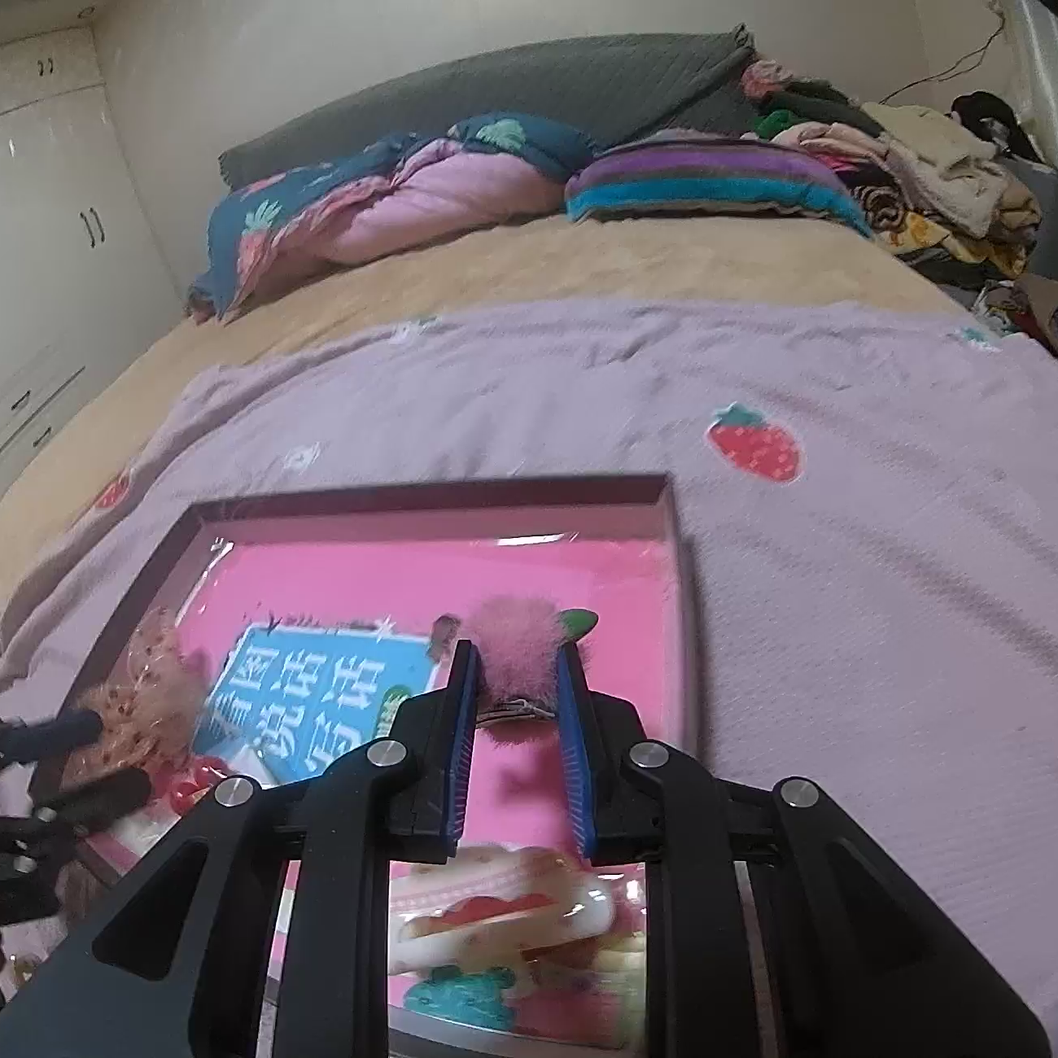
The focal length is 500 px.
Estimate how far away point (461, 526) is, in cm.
25.1
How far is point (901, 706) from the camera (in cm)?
13.8
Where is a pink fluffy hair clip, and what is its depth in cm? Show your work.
Position in the image: (518, 637)
Edges: (485, 726), (540, 599)
Span in pixels = sqrt((540 - 485)**2 + (726 - 599)**2) = 138 px
Real span ~ 3.7 cm
Depth = focal length * real span / span in pixels = 500 * 3.7 / 138 = 13.4 cm
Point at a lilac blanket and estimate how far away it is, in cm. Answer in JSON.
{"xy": [929, 534], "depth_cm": 18.1}
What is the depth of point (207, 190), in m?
1.628
